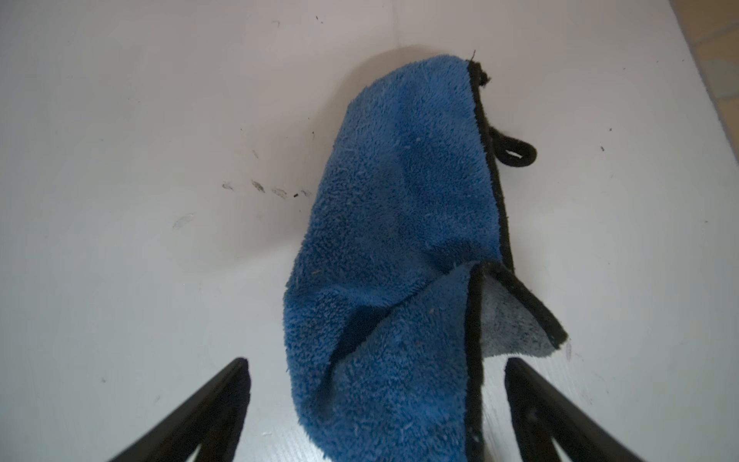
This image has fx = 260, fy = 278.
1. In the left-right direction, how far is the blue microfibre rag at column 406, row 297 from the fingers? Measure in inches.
0.6 inches to the right
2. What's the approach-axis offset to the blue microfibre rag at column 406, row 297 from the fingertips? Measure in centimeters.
about 4.1 centimeters
